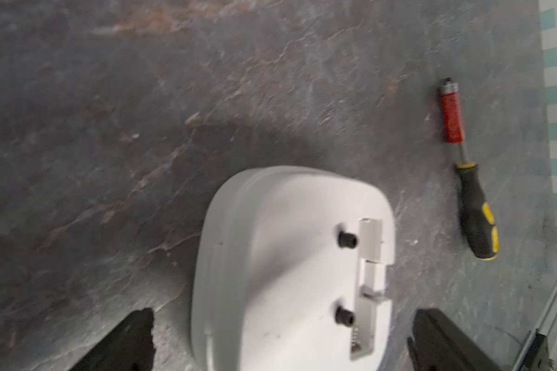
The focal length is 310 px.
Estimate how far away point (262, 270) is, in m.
0.11
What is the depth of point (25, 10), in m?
0.10
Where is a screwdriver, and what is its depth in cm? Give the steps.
Pixel: (477, 219)
Edge pixels: (442, 81), (487, 260)
Size in pixels = √((487 − 442)² + (260 − 81)²) = 185 px
Physical size ≈ 15.6 cm
Distance from the camera = focal length × physical size ÷ size in pixels = 310 × 15.6 ÷ 185 = 26.1 cm
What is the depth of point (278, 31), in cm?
16.3
